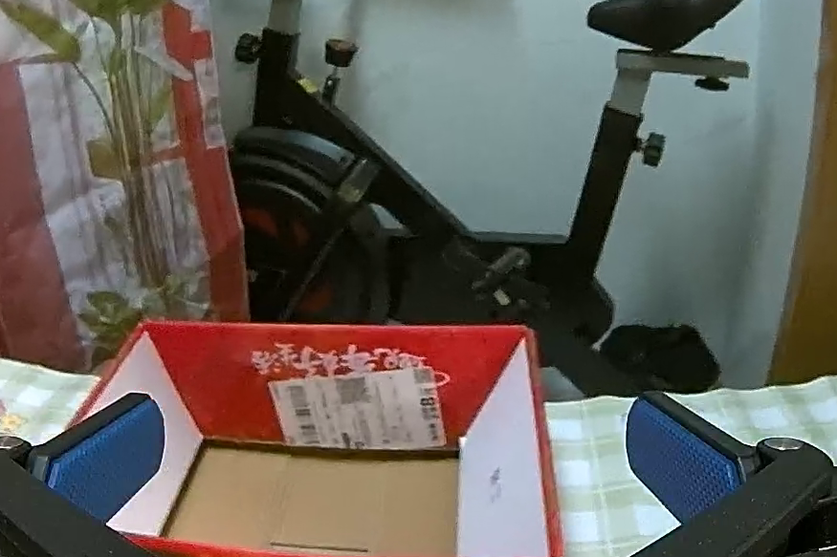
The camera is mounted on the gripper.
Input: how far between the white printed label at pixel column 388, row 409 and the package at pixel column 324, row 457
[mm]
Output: It's about 75mm.
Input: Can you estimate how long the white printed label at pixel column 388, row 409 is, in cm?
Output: Roughly 13.1cm at its longest.
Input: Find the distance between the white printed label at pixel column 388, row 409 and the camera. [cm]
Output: Looks like 55.2cm.
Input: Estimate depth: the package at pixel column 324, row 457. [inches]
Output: Roughly 22.6in from the viewpoint.
